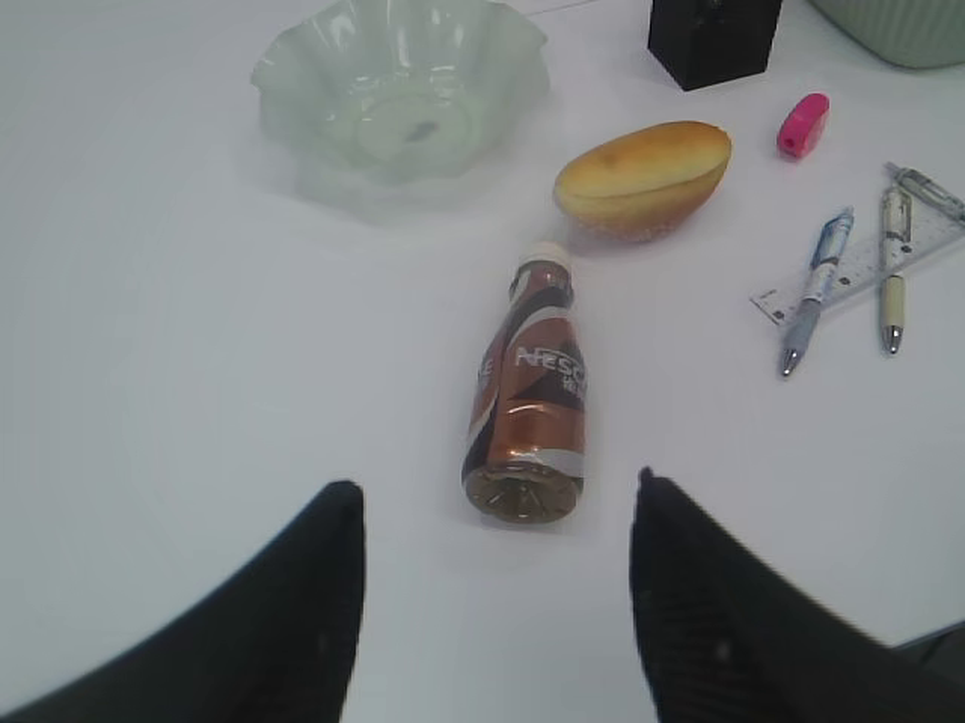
Left or right of the claw is the bread?
=> right
What's the distance from my viewpoint to the bread? In meters, please.
=> 0.444
